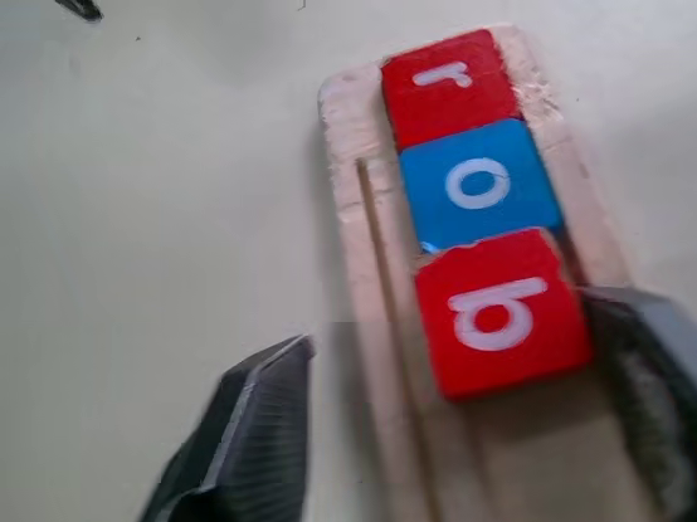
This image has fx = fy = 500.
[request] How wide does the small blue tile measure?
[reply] 3.1 centimetres
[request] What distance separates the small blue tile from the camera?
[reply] 11.4 centimetres
